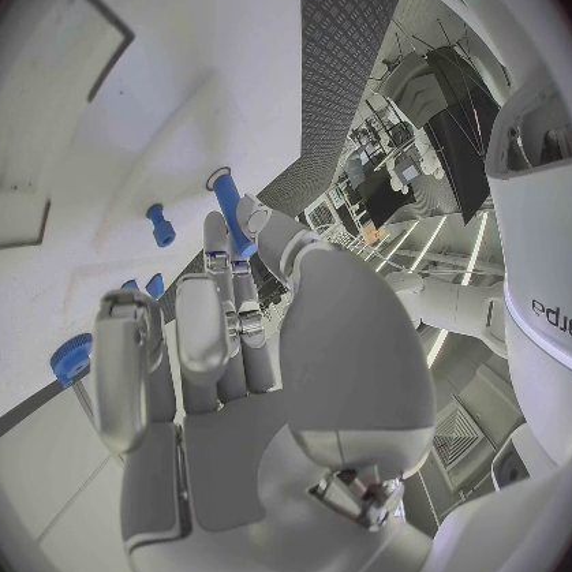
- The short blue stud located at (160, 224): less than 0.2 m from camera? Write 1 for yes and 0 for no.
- 1
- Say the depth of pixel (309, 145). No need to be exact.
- ~21 cm
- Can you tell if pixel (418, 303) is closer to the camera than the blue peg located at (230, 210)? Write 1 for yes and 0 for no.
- 0
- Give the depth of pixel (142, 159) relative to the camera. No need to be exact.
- ~6 cm
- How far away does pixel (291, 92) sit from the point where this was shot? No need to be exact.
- ~10 cm
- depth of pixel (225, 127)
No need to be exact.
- ~9 cm
